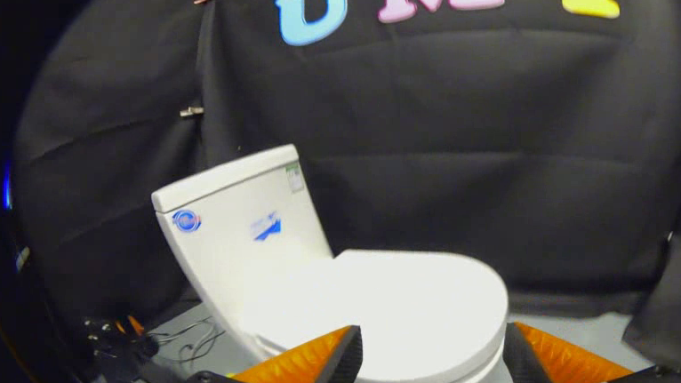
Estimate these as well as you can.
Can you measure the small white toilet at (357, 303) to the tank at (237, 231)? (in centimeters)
27.6 centimeters or so.

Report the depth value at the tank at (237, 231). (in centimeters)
Roughly 53.7 centimeters from the viewpoint.

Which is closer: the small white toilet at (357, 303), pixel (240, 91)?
The small white toilet at (357, 303) is the nearer one.

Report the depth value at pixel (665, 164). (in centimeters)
Around 35.7 centimeters.

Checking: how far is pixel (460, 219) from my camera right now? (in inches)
29.1 inches, roughly.

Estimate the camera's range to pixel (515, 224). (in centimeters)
Somewhere near 64.4 centimeters.

